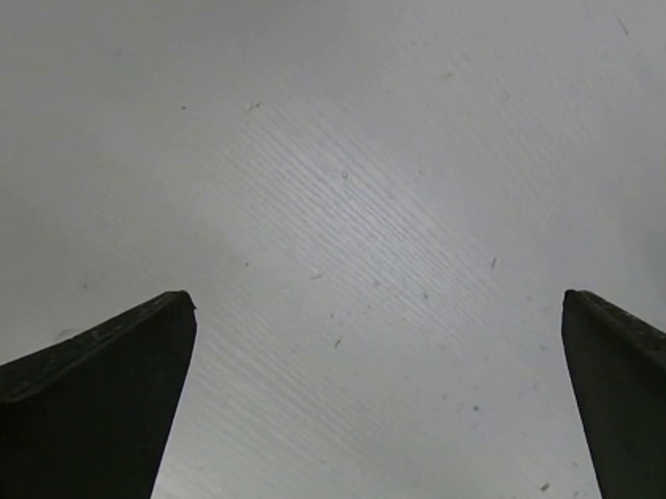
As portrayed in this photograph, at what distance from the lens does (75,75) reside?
0.739 feet

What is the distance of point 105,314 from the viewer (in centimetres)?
23.8

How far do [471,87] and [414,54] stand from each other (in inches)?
1.30

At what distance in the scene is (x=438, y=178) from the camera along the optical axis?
0.283 m

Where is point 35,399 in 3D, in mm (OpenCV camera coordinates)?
(-42, 21, 93)

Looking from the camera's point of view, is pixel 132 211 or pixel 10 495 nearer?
pixel 10 495

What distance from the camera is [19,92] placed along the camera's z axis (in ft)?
0.722

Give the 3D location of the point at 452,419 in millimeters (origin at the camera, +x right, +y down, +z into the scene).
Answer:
(59, 83, 301)

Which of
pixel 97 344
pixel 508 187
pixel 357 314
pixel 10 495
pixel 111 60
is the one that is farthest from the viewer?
pixel 508 187

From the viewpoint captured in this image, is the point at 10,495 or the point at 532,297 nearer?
the point at 10,495

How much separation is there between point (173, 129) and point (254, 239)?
53mm

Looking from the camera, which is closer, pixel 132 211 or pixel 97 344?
pixel 97 344

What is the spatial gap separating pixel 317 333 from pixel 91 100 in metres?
0.126

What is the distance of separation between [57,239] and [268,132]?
0.087 m

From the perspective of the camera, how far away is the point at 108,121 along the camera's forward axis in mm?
231

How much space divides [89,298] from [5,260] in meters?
0.030

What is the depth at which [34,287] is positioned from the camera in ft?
0.751

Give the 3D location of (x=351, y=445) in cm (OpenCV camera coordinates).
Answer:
(0.9, 8.9, 28.2)

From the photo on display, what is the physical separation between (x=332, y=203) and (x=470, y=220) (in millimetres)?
71

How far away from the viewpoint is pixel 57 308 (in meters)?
0.232

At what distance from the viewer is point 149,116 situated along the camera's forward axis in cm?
23.6

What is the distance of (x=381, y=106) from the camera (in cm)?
26.9

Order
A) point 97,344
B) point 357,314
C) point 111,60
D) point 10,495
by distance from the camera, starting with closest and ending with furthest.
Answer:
point 10,495 < point 97,344 < point 111,60 < point 357,314
